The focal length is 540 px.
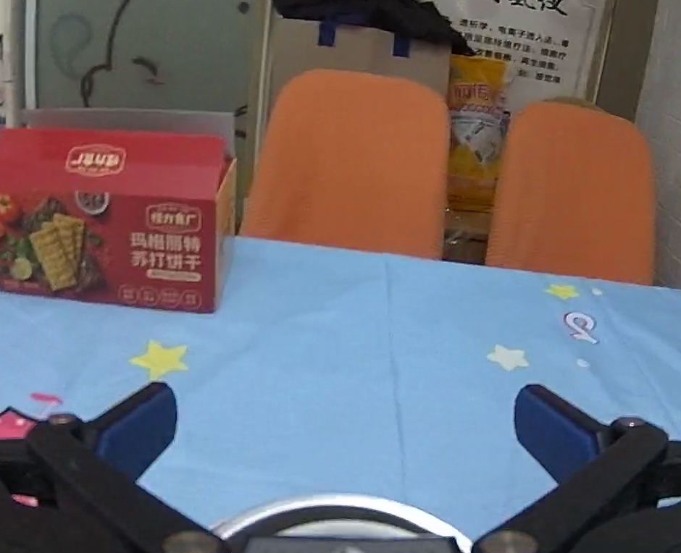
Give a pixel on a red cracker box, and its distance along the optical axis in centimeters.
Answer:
(105,226), 42.9 centimeters

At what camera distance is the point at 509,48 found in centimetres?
131.0

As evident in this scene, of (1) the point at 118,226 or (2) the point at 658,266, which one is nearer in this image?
(1) the point at 118,226

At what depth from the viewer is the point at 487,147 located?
131.4cm

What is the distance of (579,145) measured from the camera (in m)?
0.990

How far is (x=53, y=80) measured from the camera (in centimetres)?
147.7

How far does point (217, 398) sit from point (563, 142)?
885mm

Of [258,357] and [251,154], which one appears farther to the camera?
[251,154]

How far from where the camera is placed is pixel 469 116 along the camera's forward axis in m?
1.295

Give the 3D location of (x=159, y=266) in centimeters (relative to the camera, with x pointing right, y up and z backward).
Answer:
(-15.7, 0.8, -44.9)

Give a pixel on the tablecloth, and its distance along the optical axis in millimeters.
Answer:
(373, 342), 465 millimeters

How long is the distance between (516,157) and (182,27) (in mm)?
1016

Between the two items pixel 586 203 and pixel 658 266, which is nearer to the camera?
pixel 586 203

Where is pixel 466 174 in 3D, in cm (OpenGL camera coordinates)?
(31.9, 25.8, -132.2)

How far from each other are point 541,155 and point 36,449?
3.440 feet

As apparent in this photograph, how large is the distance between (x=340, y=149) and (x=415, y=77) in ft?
1.193

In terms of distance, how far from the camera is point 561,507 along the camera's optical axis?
0.068 meters

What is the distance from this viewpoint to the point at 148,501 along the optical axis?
70 mm

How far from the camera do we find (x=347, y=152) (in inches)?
38.67
